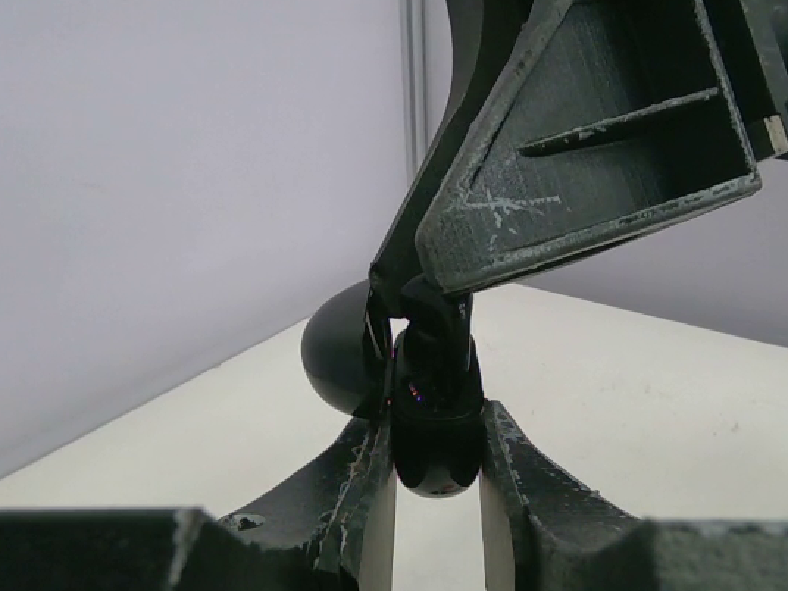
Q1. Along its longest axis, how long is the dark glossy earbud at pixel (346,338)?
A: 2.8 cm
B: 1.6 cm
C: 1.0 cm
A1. A

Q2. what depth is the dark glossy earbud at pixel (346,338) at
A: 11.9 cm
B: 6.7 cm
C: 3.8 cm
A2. A

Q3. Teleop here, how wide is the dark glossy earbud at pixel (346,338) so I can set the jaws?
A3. 1.8 cm

